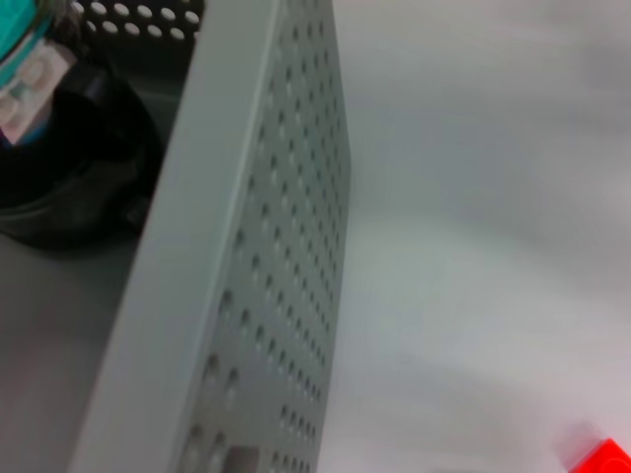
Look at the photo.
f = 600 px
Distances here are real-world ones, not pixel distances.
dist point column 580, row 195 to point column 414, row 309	0.075 meters
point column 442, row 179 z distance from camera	0.235 meters
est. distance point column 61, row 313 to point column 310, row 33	0.160 meters
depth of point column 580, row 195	0.224 meters
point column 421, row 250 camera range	0.225 meters
